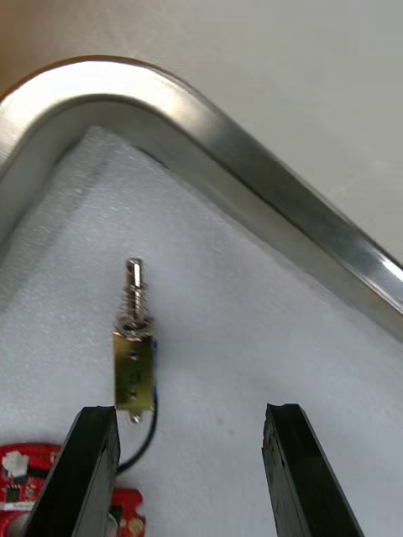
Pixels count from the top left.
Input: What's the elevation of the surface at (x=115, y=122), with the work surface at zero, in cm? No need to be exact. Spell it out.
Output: two centimetres
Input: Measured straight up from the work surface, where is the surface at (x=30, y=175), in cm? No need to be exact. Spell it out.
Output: two centimetres
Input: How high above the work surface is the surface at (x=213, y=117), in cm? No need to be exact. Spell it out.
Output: three centimetres
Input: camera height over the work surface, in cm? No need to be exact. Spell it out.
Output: twelve centimetres
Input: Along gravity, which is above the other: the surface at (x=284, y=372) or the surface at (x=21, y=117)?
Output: the surface at (x=21, y=117)
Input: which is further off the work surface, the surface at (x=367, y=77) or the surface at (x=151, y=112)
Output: the surface at (x=151, y=112)
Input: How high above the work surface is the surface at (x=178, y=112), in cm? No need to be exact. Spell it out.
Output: three centimetres
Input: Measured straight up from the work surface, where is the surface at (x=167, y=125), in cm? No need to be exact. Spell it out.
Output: three centimetres
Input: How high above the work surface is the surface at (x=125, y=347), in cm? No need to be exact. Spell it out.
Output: two centimetres
